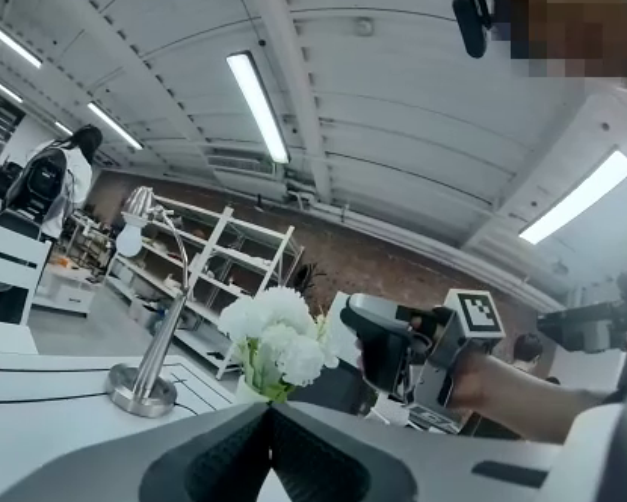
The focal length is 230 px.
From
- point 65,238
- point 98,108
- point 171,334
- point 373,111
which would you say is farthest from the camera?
point 65,238

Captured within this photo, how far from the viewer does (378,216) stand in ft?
11.219

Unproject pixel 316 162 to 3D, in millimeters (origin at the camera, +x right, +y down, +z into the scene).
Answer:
(55, -1020, 2619)

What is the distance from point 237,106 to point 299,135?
2.634 ft

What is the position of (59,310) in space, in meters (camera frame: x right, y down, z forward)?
(-2.507, 0.515, 1.352)

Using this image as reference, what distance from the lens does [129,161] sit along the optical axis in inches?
157.33

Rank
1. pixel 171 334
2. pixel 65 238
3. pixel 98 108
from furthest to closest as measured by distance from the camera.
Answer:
pixel 65 238, pixel 98 108, pixel 171 334

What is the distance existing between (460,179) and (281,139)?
1777mm

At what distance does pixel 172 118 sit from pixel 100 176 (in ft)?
11.257

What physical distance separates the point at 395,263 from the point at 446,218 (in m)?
0.852

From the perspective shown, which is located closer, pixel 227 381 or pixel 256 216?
pixel 227 381

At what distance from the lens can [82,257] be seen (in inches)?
114.65

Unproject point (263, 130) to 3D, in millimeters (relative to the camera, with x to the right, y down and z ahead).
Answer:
(-439, -1178, 2084)

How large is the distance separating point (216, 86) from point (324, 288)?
108.60 inches

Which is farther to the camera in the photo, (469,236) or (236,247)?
(236,247)

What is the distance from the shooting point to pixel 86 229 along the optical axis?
9.034 feet

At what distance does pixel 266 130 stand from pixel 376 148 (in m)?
1.113

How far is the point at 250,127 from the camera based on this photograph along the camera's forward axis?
2.702m

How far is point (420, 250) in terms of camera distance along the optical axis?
2.823 meters

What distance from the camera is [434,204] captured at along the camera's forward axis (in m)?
2.644

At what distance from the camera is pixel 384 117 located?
6.346 ft

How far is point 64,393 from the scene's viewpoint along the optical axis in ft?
0.611

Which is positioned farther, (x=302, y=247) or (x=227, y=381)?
(x=302, y=247)
